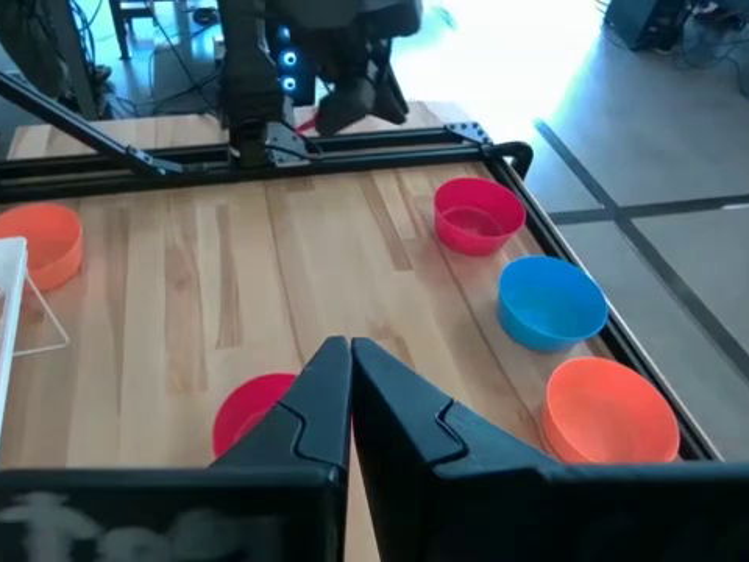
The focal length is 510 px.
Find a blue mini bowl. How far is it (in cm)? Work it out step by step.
Position in the image: (553, 302)
Endpoints: (498, 304), (606, 304)
Apparent size = 606 - 498 = 108 px
Physical size: about 11.9 cm
Distance = focal length * physical size / apparent size = 510 * 11.9 / 108 = 56.2 cm
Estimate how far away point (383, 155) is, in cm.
78.0
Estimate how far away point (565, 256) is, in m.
0.66
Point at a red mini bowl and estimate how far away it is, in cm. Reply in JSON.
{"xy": [479, 213], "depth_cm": 71.0}
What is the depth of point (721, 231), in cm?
208.0
